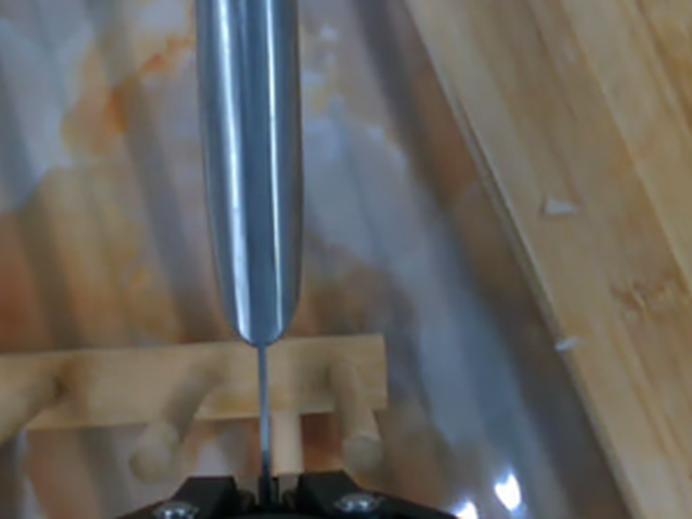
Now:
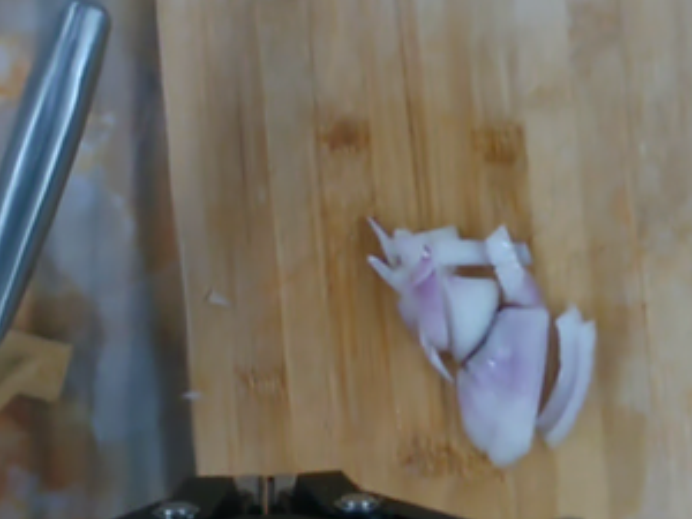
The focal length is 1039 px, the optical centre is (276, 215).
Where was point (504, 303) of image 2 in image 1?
out of view
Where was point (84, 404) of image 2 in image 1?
[417, 403]
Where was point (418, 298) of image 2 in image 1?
out of view
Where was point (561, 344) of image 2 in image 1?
out of view
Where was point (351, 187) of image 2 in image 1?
[686, 3]
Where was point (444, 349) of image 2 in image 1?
out of view
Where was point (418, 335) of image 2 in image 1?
out of view
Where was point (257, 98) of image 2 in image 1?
out of view
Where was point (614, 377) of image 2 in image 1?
out of view
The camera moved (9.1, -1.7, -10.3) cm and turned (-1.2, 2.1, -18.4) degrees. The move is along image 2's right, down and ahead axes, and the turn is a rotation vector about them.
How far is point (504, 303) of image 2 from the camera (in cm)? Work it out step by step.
Same point in image 1: out of view, so can't triangulate
Estimated depth ≈ 40.1 cm
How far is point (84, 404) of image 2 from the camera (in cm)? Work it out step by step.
Same point in image 1: (417, 403)
Lens distortion: small
Without the rotation = (417, 403) rotated by (1.2, -2.1, 18.4) degrees = (316, 409)
Shift in x = 316 - 84 = 232 px
Pixels from centre = 316 - 276 = 40 px
Depth = (focal length * move right - pixels from centre * move ahead) / shift = (1039 * 9.1 - 40 * (-10.3)) / 232 = (9454.9 - (-412)) / 232 = 9866.9 / 232 = 42.5 cm
